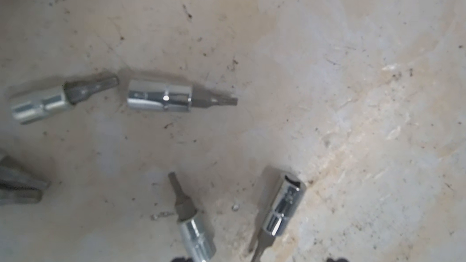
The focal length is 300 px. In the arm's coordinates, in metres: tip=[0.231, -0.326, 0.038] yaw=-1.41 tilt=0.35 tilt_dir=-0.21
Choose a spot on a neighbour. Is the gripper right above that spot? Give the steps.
Neighbour: at (197, 231)
Going straight down, the gripper lands at: (239, 217)
Gap right in the image ≈ -0.016 m
Gap up in the image ≈ -0.001 m
Image right, in the arm's axes = (cos(yaw), sin(yaw)) = (cos(-1.41), sin(-1.41)) = (0.160, -0.987)
Image up, in the arm's axes = (-sin(yaw), cos(yaw)) = (0.987, 0.160)
Move = gap right * image right + gap up * image up = -0.016 * (0.160, -0.987) + (-0.001) * (0.987, 0.160) = (-0.004, 0.016) m
Goal = tip + move = (0.231, -0.326) + (-0.004, 0.016) = (0.227, -0.310) m
Length of the move = sqrt((-0.004)^2 + 0.016^2) = 0.016 m
Lined up (within 0.02 m)? 0.016 < 0.02, so yes
